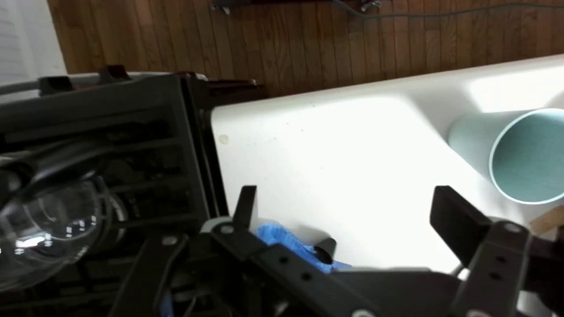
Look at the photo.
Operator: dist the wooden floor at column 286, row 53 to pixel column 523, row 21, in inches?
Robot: I'd say 35.9 inches.
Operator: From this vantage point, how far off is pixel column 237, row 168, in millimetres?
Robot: It's 446 millimetres away.
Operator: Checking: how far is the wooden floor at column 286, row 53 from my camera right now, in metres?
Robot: Somewhere near 1.309 metres.
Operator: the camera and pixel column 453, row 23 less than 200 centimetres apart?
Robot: yep
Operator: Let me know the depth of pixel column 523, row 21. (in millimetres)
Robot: Its depth is about 1233 millimetres.
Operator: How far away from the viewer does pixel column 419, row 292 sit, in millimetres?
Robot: The camera is 87 millimetres from pixel column 419, row 292.
